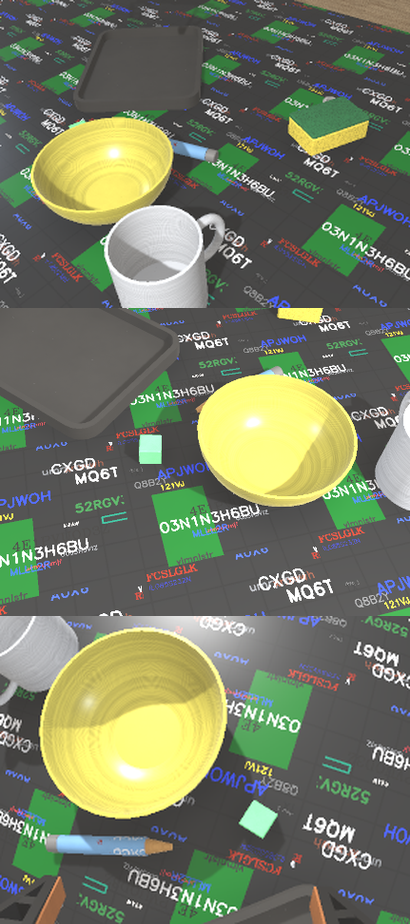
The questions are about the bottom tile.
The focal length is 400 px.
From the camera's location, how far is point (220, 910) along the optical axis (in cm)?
34.5

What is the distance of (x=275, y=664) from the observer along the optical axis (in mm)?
377

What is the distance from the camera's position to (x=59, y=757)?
34.8 centimetres

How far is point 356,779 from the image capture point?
347mm

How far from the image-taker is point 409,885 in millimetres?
322

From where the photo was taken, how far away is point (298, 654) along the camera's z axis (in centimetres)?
37.6

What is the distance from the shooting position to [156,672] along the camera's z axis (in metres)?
0.376

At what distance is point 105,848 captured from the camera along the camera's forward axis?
0.354 m

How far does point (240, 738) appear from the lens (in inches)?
14.56
